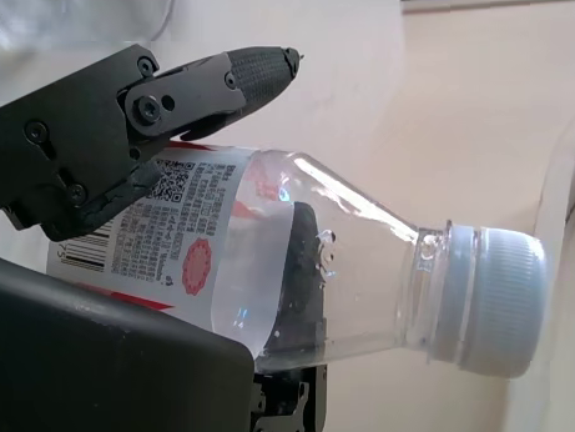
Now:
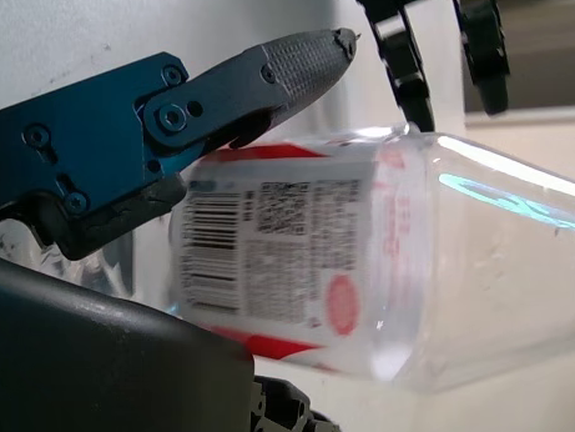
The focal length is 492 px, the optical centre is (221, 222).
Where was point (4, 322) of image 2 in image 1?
on the gripper
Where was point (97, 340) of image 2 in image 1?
on the gripper
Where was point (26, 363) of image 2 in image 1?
on the gripper
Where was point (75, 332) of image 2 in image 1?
on the gripper
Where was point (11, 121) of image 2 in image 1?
on the gripper
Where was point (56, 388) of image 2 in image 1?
on the gripper
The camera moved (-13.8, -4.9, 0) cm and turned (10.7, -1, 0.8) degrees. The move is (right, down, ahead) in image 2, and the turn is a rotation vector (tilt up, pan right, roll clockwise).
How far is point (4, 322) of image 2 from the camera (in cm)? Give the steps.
Match in image 1: it moves with the camera, so can't triangulate
Depth ≈ 5.7 cm
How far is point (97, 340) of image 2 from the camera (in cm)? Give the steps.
Match in image 1: it moves with the camera, so can't triangulate
Depth ≈ 6.4 cm
